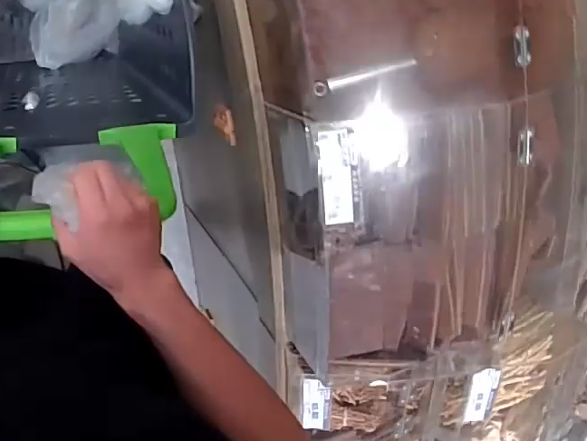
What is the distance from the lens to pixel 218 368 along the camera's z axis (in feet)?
1.561

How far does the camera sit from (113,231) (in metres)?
0.452

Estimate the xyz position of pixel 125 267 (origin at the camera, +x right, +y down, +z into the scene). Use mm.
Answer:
(-144, 41, 466)

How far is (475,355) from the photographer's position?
75.3cm

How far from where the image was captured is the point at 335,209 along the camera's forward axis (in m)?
0.594

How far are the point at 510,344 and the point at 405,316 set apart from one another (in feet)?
0.827

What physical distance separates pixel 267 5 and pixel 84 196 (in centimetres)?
33.1

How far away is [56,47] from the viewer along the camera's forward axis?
963 mm

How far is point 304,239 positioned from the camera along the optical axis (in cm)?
69.4

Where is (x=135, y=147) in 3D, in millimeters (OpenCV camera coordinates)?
(-189, -88, 647)

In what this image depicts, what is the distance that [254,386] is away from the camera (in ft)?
1.597

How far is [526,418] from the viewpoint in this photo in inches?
33.57

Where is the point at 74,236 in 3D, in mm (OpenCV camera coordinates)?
(-187, 14, 453)

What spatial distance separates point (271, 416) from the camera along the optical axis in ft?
1.547
